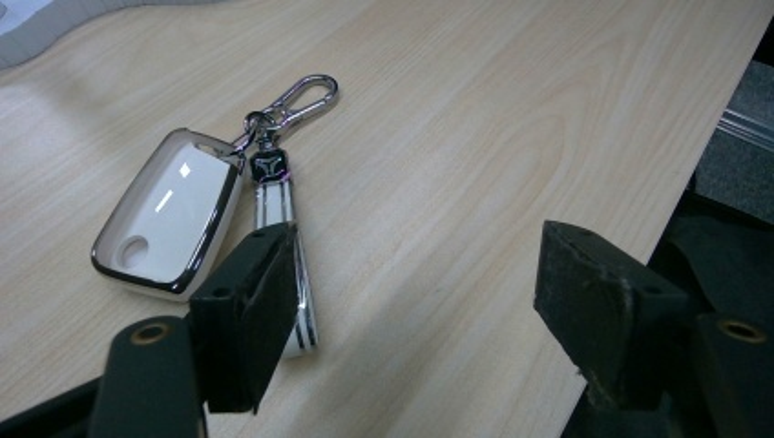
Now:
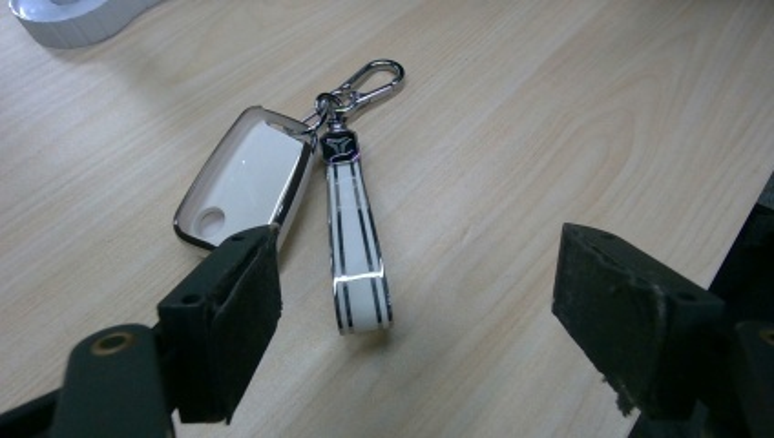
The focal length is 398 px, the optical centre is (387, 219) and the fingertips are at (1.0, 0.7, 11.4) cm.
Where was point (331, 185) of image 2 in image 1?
[259, 207]
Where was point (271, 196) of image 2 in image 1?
[198, 221]
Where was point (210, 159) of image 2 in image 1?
[132, 186]
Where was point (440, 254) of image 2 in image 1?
[372, 271]
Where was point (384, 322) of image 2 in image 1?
[307, 347]
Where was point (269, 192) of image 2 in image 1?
[196, 217]
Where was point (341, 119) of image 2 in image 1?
[273, 137]
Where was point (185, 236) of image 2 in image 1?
[103, 269]
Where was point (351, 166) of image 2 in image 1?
[281, 187]
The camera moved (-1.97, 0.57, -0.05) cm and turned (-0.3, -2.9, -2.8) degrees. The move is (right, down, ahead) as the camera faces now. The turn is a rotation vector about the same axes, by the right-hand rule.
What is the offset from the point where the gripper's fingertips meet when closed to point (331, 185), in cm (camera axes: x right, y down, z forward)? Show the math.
Match in image 1: (259, 207)
Lens distortion: small
With the camera's turn undone = (259, 207) rotated by (0.3, 2.9, 2.8) degrees = (282, 199)
Parallax in x = 282 - 331 = -49 px
Pixels from centre = 282 - 387 = -105 px
Depth = (focal length · move right - pixels from centre · move ahead) / parallax = (398 · (-1.97) - (-105) · (-0.05)) / (-49) = (-784.06 - 5.25) / (-49) = -789.31 / (-49) = 16.1 cm
Right of the camera = (x - centre x) · depth / focal length = (331 - 387) · 16.1 / 398 = -2.3 cm
Down from the camera = (y - centre y) · depth / focal length = (185 - 219) · 16.1 / 398 = -1.4 cm
Offset = (right, down, depth) - fingertips = (-2.3, -1.4, 16.1) - (1.0, 0.7, 11.4) = (-3.3, -2.1, 4.7) cm
Is that point where the fingertips would close? no
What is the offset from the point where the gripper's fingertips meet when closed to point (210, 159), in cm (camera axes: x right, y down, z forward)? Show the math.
Match in image 1: (132, 186)
Lens distortion: small
With the camera's turn undone = (132, 186) rotated by (0.3, 2.9, 2.8) degrees = (161, 173)
Parallax in x = 161 - 210 = -49 px
Pixels from centre = 161 - 387 = -226 px
Depth = (focal length · move right - pixels from centre · move ahead) / parallax = (398 · (-1.97) - (-226) · (-0.05)) / (-49) = (-784.06 - 11.3) / (-49) = -795.36 / (-49) = 16.2 cm
Right of the camera = (x - centre x) · depth / focal length = (210 - 387) · 16.2 / 398 = -7.2 cm
Down from the camera = (y - centre y) · depth / focal length = (159 - 219) · 16.2 / 398 = -2.4 cm
Offset = (right, down, depth) - fingertips = (-7.2, -2.4, 16.2) - (1.0, 0.7, 11.4) = (-8.2, -3.1, 4.8) cm
Is that point where the fingertips would close? no
